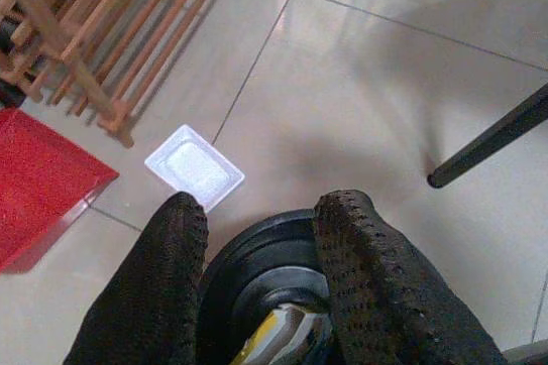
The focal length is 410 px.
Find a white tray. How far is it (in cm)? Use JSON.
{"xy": [195, 165], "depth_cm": 68.6}
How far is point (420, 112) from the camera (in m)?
0.693
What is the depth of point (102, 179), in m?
0.666
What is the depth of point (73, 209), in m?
0.646
